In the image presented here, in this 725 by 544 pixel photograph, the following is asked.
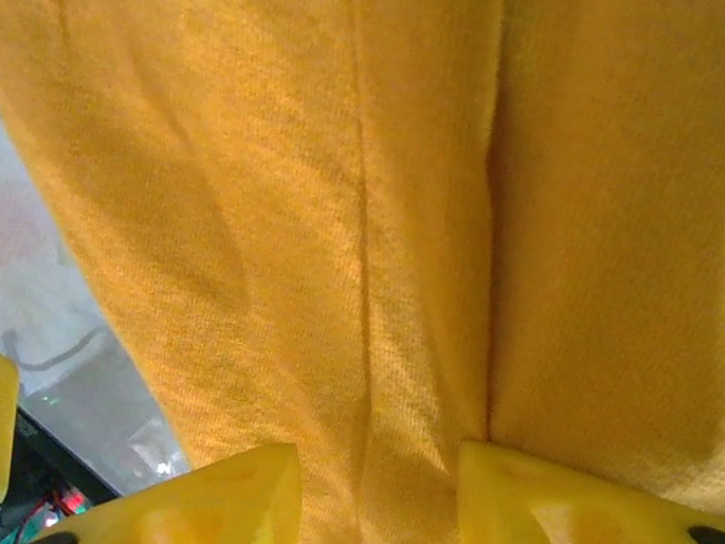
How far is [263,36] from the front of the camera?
2.70 inches

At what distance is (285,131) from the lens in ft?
0.25

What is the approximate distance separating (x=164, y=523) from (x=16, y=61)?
7.0 cm

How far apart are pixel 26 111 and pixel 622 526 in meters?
0.10

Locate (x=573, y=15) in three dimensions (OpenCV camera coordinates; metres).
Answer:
(0.020, -0.024, 0.052)

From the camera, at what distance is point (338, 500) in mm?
110

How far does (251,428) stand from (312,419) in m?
0.01

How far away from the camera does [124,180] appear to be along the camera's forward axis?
9.1 centimetres

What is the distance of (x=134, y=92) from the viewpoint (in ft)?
0.28

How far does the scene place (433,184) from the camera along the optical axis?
0.220 feet

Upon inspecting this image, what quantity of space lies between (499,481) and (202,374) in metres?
0.06

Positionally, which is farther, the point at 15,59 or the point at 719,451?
the point at 15,59

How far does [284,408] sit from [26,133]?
0.207ft

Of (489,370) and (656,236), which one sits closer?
(656,236)

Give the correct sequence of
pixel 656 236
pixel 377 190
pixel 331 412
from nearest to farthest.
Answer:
pixel 656 236, pixel 377 190, pixel 331 412

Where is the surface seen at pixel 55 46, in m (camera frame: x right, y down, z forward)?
(-0.046, -0.034, 0.084)

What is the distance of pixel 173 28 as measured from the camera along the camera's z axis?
2.91 inches

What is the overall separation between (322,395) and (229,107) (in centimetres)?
5.0

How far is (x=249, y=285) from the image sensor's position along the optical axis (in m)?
0.10

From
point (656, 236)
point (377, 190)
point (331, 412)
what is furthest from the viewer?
point (331, 412)

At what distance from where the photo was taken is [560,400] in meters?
0.07

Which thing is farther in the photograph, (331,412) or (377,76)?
(331,412)

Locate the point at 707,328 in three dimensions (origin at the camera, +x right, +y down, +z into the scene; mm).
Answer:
(34, 6, 56)
